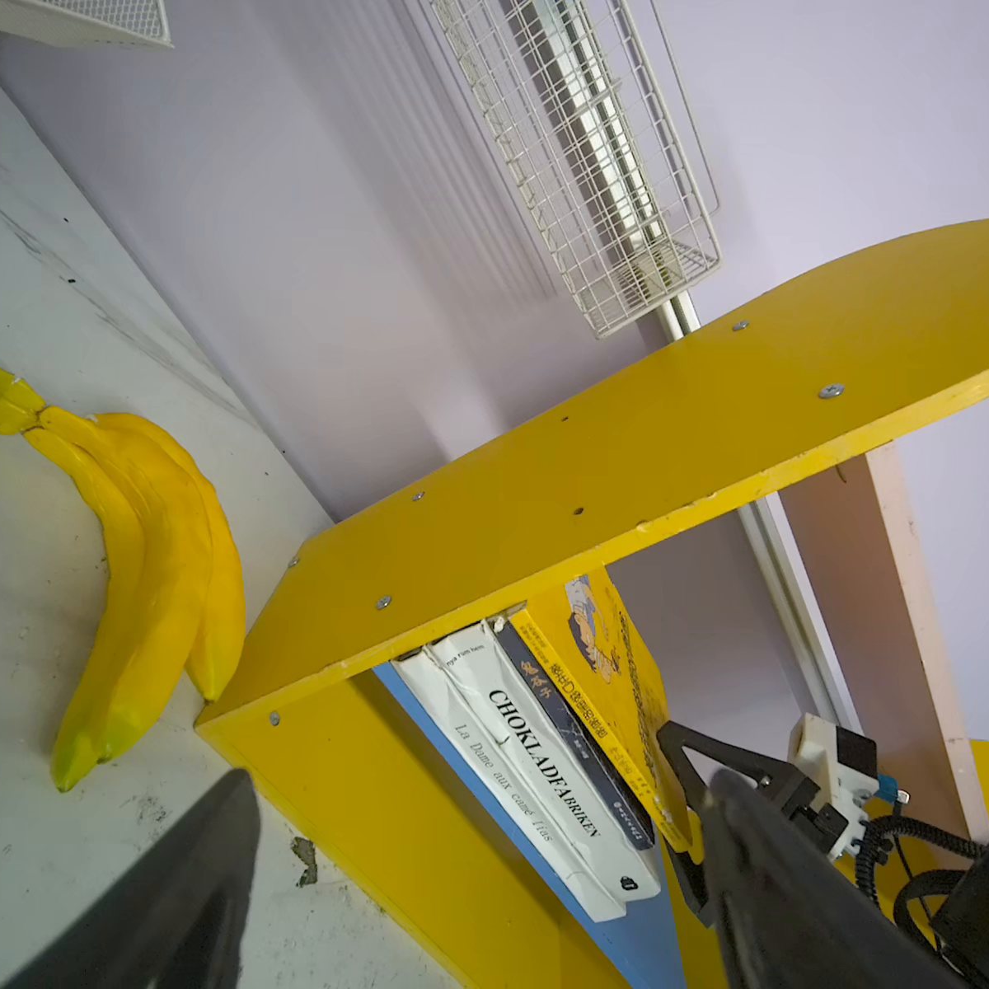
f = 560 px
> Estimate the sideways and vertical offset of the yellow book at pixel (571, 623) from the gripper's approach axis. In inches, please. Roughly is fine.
Right: 2in, down: 5in
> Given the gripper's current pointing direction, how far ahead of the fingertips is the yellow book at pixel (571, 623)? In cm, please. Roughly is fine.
20cm
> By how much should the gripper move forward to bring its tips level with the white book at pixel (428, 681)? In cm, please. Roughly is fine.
17cm
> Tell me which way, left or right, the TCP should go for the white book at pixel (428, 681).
Left
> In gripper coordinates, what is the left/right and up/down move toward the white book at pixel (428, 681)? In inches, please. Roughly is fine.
Left: 1in, down: 6in
